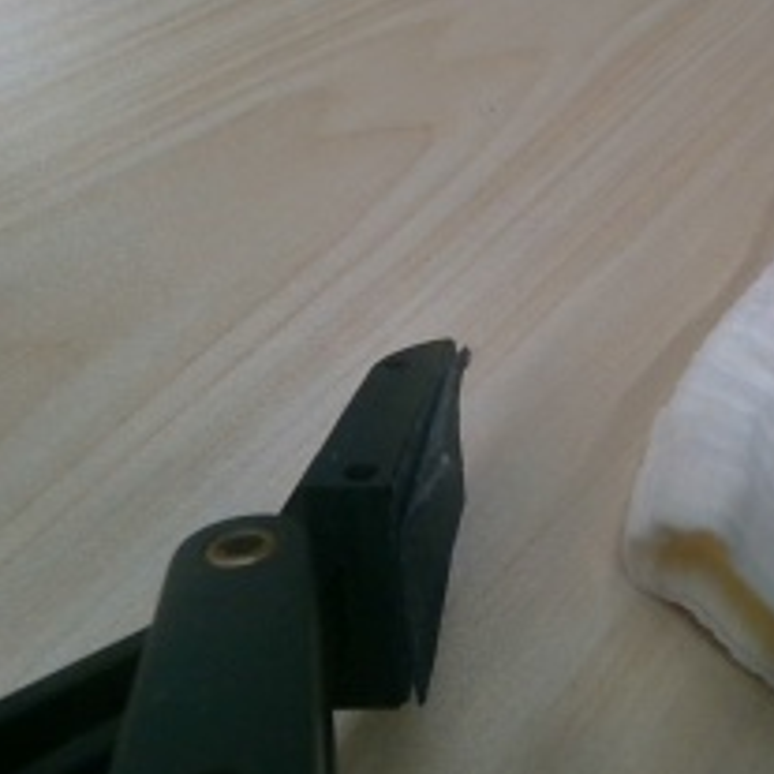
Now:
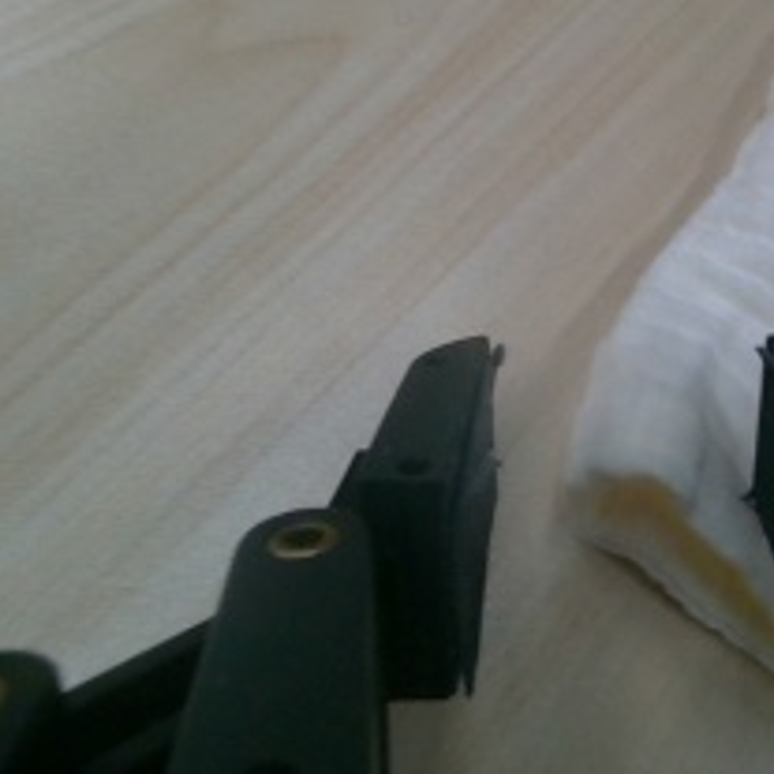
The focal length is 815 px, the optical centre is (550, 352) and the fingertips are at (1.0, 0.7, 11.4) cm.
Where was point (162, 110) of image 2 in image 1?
[278, 187]
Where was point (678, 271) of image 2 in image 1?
[728, 347]
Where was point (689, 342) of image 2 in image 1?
[740, 412]
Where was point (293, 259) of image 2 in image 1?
[388, 323]
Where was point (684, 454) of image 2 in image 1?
[735, 510]
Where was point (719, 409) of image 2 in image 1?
[766, 473]
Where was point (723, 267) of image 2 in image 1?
[769, 345]
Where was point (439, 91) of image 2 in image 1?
[515, 177]
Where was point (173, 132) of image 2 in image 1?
[287, 207]
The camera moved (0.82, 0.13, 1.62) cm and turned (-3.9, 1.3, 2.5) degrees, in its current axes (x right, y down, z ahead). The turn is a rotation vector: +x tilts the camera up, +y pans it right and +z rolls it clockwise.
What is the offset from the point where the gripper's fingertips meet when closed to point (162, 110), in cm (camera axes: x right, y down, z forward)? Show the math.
In image 1: (278, 187)
Lens distortion: small
With the camera's turn undone = (278, 187) rotated by (3.9, -1.3, -2.5) degrees = (244, 140)
Shift in x = 244 - 162 = 82 px
Pixels from centre = 244 - 550 = -306 px
Depth = (focal length × move right - pixels from centre × move ahead) / shift = (815 × 0.82 - (-306) × 1.62) / 82 = (668.3 - (-495.72)) / 82 = 1164.02 / 82 = 14.2 cm
Right of the camera = (x - centre x) × depth / focal length = (162 - 550) × 14.2 / 815 = -6.8 cm
Down from the camera = (y - centre y) × depth / focal length = (110 - 352) × 14.2 / 815 = -4.2 cm
From the fingertips = (right, down, depth) - fingertips = (-6.8, -4.2, 14.2) - (1.0, 0.7, 11.4) = (-7.8, -4.9, 2.8) cm
Between the fingers? no
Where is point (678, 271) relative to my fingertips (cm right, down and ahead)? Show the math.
In image 1: (728, 347)
Lens distortion: small
With the camera's turn undone = (728, 347) rotated by (3.9, -1.3, -2.5) degrees = (708, 284)
Shift in x = 708 - 678 = 30 px
Pixels from centre = 708 - 550 = 158 px
Depth = (focal length × move right - pixels from centre × move ahead) / shift = (815 × 0.82 - 158 × 1.62) / 30 = (668.3 - 255.96) / 30 = 412.34 / 30 = 13.7 cm
Right of the camera = (x - centre x) × depth / focal length = (678 - 550) × 13.7 / 815 = 2.2 cm
Down from the camera = (y - centre y) × depth / focal length = (271 - 352) × 13.7 / 815 = -1.4 cm
From the fingertips = (right, down, depth) - fingertips = (2.2, -1.4, 13.7) - (1.0, 0.7, 11.4) = (1.2, -2.1, 2.3) cm
Between the fingers? no
